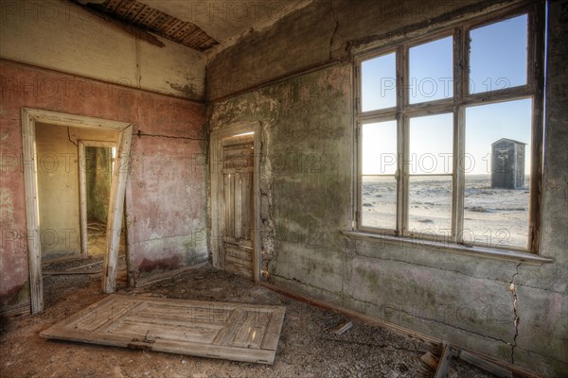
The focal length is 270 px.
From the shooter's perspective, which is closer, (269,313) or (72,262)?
(269,313)

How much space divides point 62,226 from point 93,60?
3.37 metres

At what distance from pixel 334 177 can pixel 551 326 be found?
7.16 feet

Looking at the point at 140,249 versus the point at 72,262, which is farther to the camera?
the point at 72,262

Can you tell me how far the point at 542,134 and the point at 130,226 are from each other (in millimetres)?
4799

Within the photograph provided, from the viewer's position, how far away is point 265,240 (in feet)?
13.0

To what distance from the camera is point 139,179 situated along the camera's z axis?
4.10 meters

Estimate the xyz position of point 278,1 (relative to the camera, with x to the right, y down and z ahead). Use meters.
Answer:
(-0.07, -2.45, 3.50)

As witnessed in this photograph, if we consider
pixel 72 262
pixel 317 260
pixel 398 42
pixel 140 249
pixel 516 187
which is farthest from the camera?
pixel 72 262

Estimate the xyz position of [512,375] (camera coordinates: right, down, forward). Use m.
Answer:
(1.85, 1.51, 2.16)

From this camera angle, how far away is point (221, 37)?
14.4 ft

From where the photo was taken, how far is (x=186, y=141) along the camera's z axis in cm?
463

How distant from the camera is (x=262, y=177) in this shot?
3.96 m

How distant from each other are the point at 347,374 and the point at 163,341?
1.70m

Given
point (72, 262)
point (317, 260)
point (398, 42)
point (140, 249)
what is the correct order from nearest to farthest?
1. point (398, 42)
2. point (317, 260)
3. point (140, 249)
4. point (72, 262)

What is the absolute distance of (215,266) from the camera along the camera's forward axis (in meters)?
4.83

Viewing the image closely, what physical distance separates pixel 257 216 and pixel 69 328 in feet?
7.91

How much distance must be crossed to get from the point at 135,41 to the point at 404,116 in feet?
13.0

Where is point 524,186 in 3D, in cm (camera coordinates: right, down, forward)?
(194, -2, 216)

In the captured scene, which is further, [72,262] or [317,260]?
[72,262]

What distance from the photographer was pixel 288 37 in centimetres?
358

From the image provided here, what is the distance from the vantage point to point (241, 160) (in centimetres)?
431

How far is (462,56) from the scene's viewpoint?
241 centimetres
